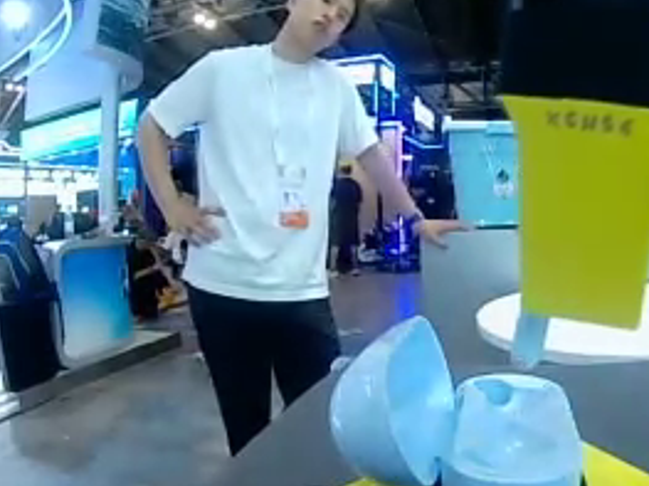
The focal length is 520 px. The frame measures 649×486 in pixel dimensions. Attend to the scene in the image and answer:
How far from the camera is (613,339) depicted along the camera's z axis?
739mm

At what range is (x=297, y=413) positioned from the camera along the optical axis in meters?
0.538

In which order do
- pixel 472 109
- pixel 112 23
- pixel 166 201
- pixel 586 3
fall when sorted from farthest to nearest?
pixel 472 109
pixel 112 23
pixel 166 201
pixel 586 3

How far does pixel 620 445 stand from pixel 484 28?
6.674 meters

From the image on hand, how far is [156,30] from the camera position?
6398 mm

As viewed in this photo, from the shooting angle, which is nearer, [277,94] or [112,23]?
[277,94]

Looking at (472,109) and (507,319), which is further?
(472,109)

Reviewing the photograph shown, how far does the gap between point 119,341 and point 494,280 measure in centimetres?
264.2

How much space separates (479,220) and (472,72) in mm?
5406

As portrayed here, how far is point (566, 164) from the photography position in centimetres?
6.7

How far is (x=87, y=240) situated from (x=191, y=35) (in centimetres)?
455.3

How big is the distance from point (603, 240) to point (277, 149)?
1109mm

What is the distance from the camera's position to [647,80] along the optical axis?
2.18 inches

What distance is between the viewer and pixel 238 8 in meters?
6.231

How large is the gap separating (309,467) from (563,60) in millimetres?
413

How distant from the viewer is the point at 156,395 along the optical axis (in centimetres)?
255.2

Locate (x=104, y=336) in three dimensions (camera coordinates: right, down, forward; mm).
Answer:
(-1435, 555, 3066)

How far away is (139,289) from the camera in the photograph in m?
4.218

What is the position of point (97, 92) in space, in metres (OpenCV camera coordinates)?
(-1.799, -1.079, 3.572)

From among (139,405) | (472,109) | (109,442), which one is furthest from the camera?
(472,109)

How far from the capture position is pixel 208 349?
120.7 cm

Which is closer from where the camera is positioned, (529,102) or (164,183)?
(529,102)

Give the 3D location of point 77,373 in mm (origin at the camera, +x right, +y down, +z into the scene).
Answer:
(-1482, 702, 2705)
